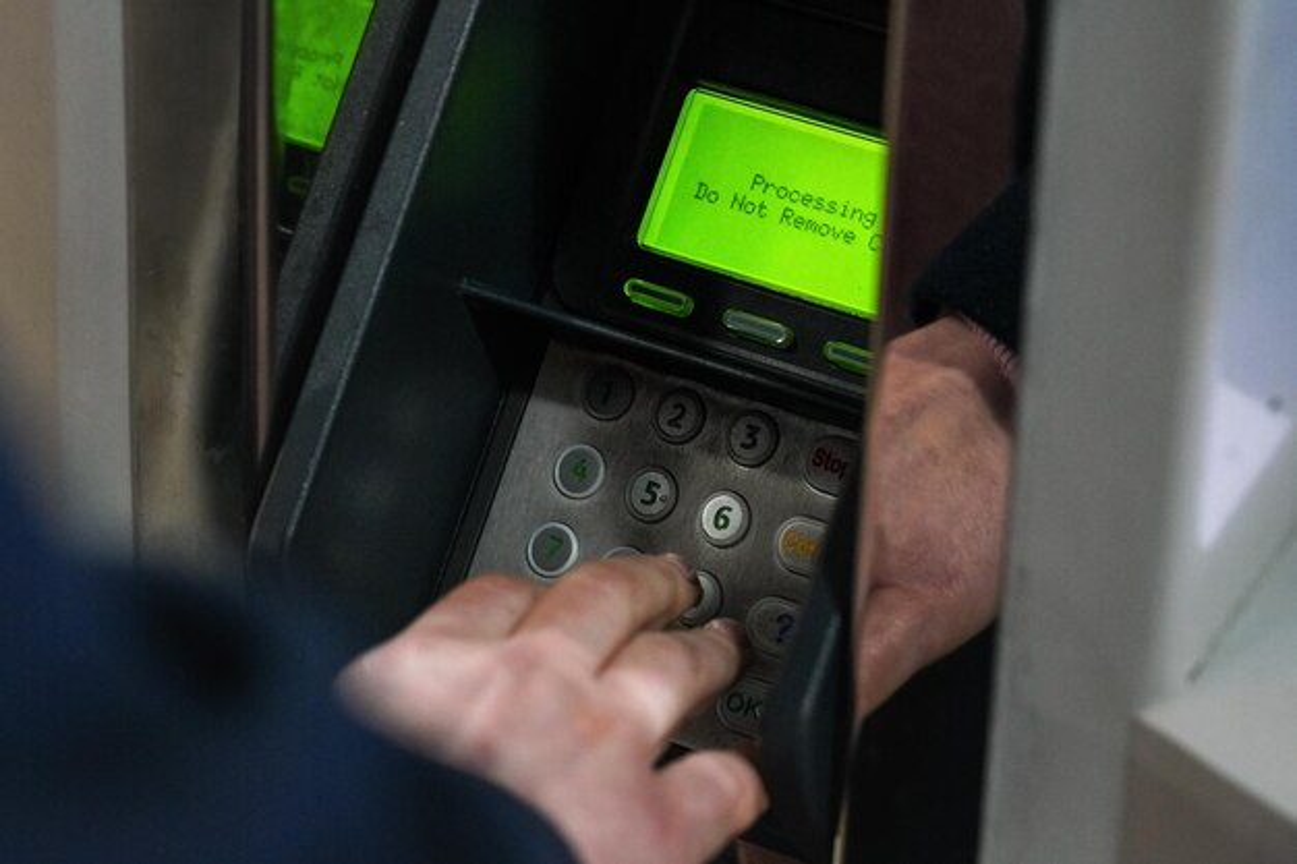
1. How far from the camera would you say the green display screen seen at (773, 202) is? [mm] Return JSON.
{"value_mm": 765}
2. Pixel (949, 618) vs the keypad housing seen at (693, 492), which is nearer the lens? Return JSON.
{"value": "pixel (949, 618)"}
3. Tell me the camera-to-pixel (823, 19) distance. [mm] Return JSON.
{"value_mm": 766}
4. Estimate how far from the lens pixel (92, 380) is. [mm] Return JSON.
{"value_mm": 730}
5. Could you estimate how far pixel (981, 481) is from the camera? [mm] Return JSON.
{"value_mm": 672}
